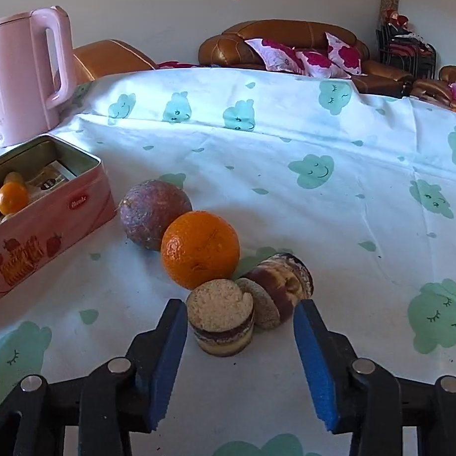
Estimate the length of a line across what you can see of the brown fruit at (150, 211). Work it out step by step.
Actual span ≈ 4.5 cm
Edge pixels: (129, 238), (172, 184)
Span in pixels = √((172 − 129)² + (238 − 184)²) = 69 px
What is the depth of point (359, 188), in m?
0.271
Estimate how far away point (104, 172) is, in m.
0.220
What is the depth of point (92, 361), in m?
0.142
